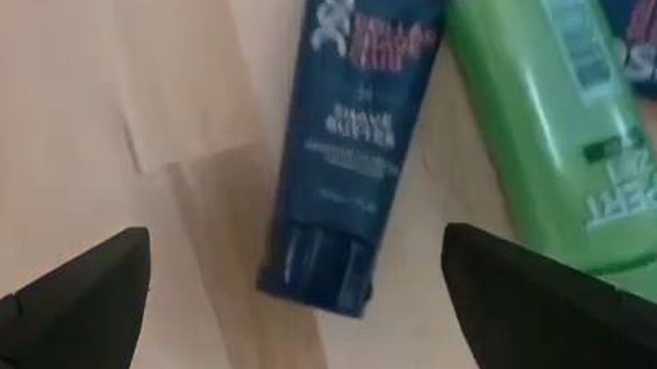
To tow the navy tube over to the green bottle at (570, 125), which way should the robot drag it, left or right?

Right

Trading the positions of the green bottle at (570, 125) and the navy tube, which of them, the navy tube or the green bottle at (570, 125), moves to the left?

The green bottle

